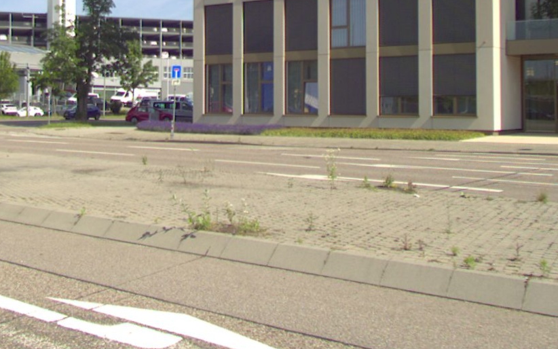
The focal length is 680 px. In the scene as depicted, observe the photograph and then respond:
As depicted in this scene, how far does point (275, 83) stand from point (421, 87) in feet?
26.5

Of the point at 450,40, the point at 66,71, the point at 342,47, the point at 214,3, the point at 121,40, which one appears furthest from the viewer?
the point at 121,40

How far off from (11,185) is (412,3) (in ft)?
94.3

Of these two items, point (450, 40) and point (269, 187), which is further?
point (450, 40)

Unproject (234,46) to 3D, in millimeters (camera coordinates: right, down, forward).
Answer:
(-2581, -7309, 39529)

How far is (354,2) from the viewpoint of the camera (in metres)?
36.6

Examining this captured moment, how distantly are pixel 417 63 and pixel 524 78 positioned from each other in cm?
598

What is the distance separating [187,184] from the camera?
10071 millimetres

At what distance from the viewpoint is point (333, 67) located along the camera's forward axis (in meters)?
37.0

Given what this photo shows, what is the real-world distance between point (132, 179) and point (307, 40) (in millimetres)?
28257

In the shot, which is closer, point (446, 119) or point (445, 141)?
point (445, 141)

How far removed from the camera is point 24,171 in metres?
11.8

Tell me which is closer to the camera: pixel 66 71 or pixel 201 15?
pixel 201 15

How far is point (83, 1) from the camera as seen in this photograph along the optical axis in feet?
157

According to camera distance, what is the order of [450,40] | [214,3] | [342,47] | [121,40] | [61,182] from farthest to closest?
[121,40] → [214,3] → [342,47] → [450,40] → [61,182]

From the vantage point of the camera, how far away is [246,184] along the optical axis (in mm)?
10147

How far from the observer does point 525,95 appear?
3708cm

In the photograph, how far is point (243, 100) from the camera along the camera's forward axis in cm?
3979

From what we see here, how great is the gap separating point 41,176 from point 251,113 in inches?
1151

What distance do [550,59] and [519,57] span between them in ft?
4.64

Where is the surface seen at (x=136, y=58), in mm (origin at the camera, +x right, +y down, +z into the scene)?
(-16398, -12937, 76382)

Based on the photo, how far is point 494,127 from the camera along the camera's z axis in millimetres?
33716

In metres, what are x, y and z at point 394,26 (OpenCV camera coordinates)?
(5.87, -7.41, 35.52)
